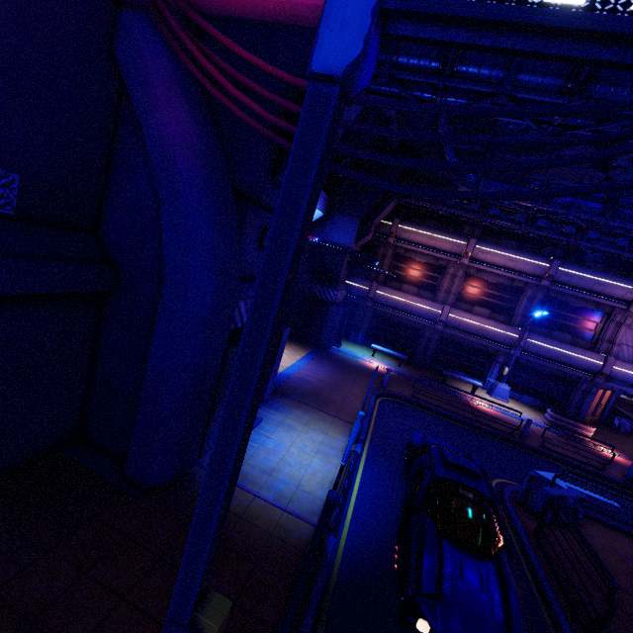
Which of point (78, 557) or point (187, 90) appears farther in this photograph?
point (187, 90)

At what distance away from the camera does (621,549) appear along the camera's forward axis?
8984 mm

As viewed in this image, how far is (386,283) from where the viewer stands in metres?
23.3

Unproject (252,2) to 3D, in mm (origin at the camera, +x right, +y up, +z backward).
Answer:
(-875, 4306, -4340)

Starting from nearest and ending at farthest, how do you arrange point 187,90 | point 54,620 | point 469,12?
point 469,12, point 54,620, point 187,90

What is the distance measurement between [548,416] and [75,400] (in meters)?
22.1

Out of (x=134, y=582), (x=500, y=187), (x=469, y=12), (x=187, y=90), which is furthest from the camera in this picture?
(x=500, y=187)

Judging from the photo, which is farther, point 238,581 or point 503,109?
point 238,581

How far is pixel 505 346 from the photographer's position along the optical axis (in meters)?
21.0

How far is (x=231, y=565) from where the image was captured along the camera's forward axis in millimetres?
5344

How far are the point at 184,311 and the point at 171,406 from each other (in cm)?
191

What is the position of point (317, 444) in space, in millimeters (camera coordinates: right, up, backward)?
(45, -3857, -9531)

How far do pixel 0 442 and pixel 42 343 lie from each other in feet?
5.99

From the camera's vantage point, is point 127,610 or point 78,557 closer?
point 127,610

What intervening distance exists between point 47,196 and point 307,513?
7.79 metres

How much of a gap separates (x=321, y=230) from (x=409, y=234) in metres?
6.30

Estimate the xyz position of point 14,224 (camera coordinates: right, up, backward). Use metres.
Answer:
(-4.74, 1.45, -4.96)

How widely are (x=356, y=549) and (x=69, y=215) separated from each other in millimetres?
8593

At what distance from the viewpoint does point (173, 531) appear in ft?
18.4

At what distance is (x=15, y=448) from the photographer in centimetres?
577

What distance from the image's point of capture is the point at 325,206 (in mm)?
18766

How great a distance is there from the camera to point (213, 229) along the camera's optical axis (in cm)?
563

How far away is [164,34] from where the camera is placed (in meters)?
4.88
